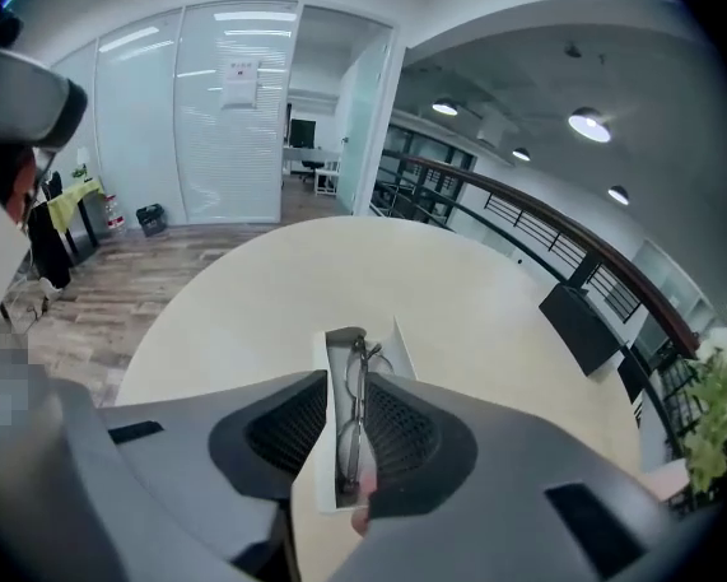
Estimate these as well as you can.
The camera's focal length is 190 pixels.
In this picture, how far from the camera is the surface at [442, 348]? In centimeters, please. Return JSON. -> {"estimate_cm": 24.4}
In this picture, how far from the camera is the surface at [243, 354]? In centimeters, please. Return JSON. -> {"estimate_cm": 17.6}
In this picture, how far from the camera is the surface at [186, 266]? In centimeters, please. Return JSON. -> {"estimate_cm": 116.2}
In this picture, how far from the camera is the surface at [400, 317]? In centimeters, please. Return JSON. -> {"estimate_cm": 26.9}
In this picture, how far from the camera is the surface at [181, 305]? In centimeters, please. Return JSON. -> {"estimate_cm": 19.1}
